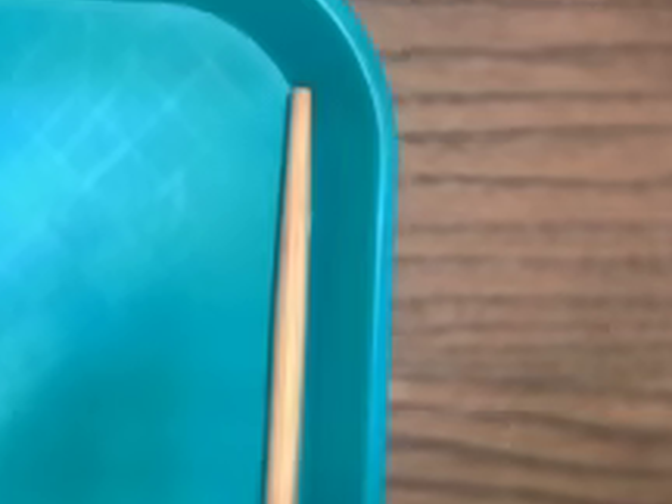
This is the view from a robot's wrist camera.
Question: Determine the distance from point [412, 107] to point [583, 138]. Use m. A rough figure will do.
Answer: I get 0.04 meters.

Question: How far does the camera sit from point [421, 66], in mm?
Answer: It's 236 millimeters away.

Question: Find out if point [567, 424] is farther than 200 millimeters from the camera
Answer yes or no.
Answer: Yes.

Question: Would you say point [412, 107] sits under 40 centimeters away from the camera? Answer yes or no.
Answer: Yes.

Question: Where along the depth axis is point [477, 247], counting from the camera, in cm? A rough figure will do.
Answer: Approximately 24 centimeters.

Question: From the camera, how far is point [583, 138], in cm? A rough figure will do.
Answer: Maybe 24 centimeters.

